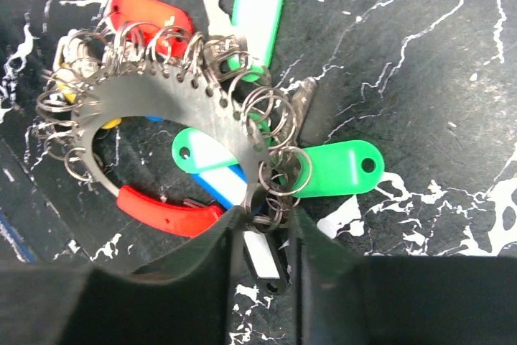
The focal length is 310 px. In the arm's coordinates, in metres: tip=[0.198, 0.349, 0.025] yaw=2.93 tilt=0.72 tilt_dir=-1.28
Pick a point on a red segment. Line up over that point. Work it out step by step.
Red segment: pixel (182, 221)
Spot straight below the gripper: (264, 212)
Gap right in the picture ≈ -0.050 m
Gap up in the picture ≈ -0.013 m
Picture right, in the arm's axes = (cos(yaw), sin(yaw)) = (cos(2.93), sin(2.93)) = (-0.978, 0.210)
Picture up, in the arm's axes = (-sin(yaw), cos(yaw)) = (-0.210, -0.978)
Move = gap right · picture right + gap up · picture up = -0.050 · (-0.978, 0.210) + (-0.013) · (-0.210, -0.978) = (0.052, 0.002) m
Goal = tip + move = (0.198, 0.349) + (0.052, 0.002) = (0.250, 0.351) m
Distance to move = √(0.052² + 0.002²) = 0.052 m
Lined up to begin with (within 0.02 m)? 0.052 ≥ 0.02, so no
